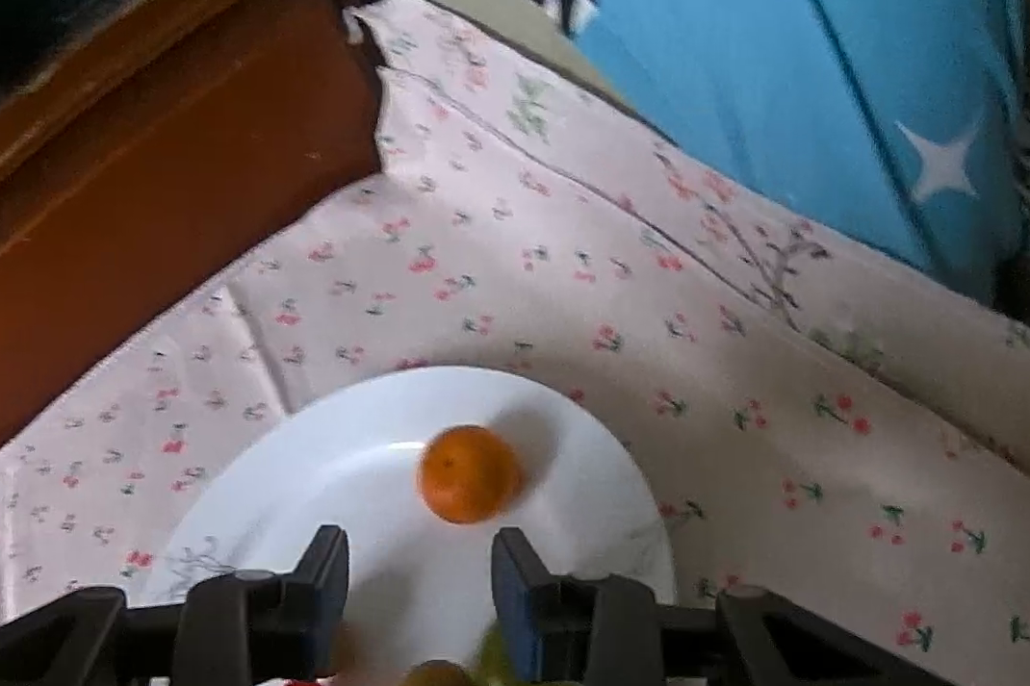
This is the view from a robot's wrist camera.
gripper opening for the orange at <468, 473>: 0.033 meters
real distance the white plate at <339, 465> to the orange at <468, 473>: 0.074 meters
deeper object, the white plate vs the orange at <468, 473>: The white plate
